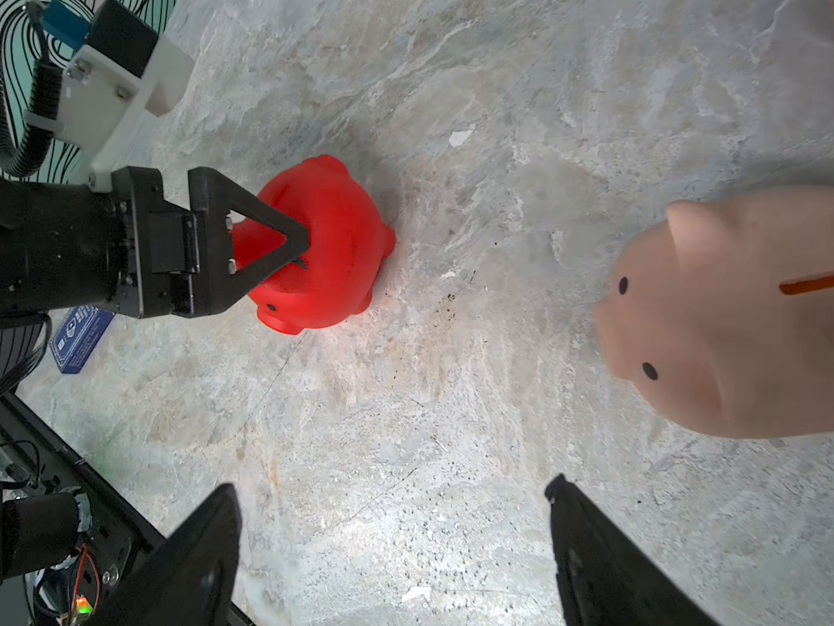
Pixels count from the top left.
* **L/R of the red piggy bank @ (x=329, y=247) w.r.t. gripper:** left
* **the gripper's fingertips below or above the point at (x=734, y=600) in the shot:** above
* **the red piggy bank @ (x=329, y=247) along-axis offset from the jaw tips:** 0.19 m
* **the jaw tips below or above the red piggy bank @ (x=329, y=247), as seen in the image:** below
